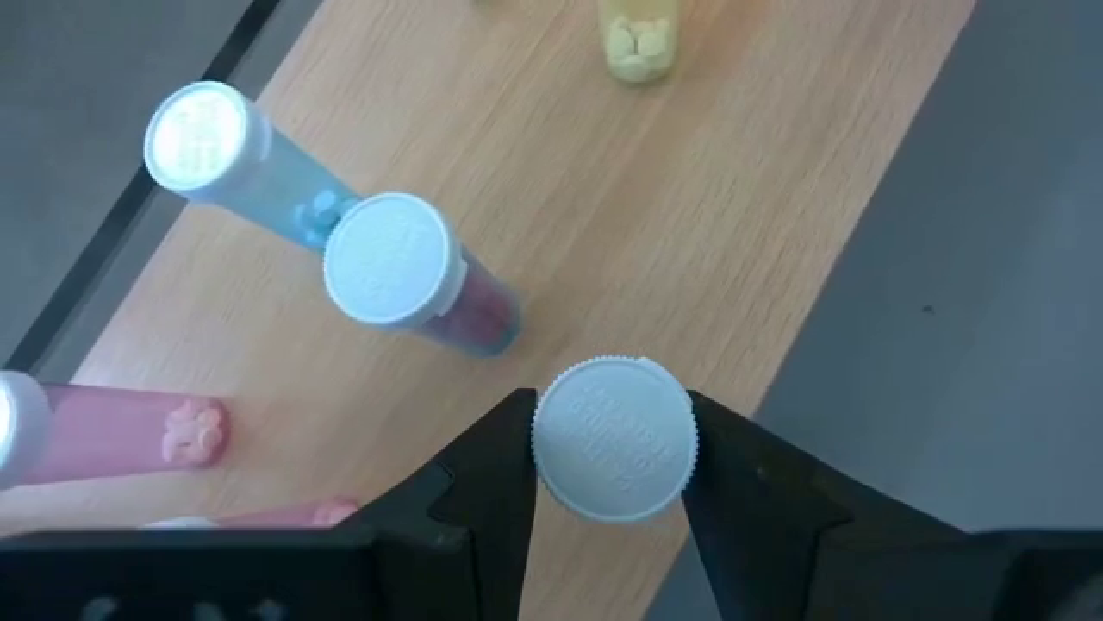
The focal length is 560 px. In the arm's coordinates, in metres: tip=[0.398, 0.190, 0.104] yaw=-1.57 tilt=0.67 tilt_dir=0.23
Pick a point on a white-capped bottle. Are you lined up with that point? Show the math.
White-capped bottle: pixel (614, 437)
Where the gripper would land if it went straight down: (608, 413)
Gap right in the image ≈ 0.003 m
Gap up in the image ≈ -0.006 m
Image right, in the arm's axes = (cos(yaw), sin(yaw)) = (cos(-1.57), sin(-1.57)) = (0.001, -1.000)
Image up, in the arm's axes = (-sin(yaw), cos(yaw)) = (1.000, 0.001)
Move = gap right * image right + gap up * image up = 0.003 * (0.001, -1.000) + (-0.006) * (1.000, 0.001) = (-0.006, -0.003) m
Target = tip + move = (0.398, 0.190) + (-0.006, -0.003) = (0.392, 0.187) m
Distance to move = sqrt((-0.006)^2 + (-0.003)^2) = 0.007 m
Lined up (within 0.02 m)? 0.007 < 0.02, so yes
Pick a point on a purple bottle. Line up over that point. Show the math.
Purple bottle: pixel (414, 273)
Where the gripper would land if it went straight down: (608, 413)
Gap right in the image ≈ -0.034 m
Gap up in the image ≈ 0.025 m
Image right, in the arm's axes = (cos(yaw), sin(yaw)) = (cos(-1.57), sin(-1.57)) = (0.001, -1.000)
Image up, in the arm's axes = (-sin(yaw), cos(yaw)) = (1.000, 0.001)
Move = gap right * image right + gap up * image up = -0.034 * (0.001, -1.000) + 0.025 * (1.000, 0.001) = (0.025, 0.034) m
Target = tip + move = (0.398, 0.190) + (0.025, 0.034) = (0.423, 0.224) m
Distance to move = sqrt(0.025^2 + 0.034^2) = 0.042 m
Lined up before the move (within 0.02 m)? 0.042 >= 0.02, so no
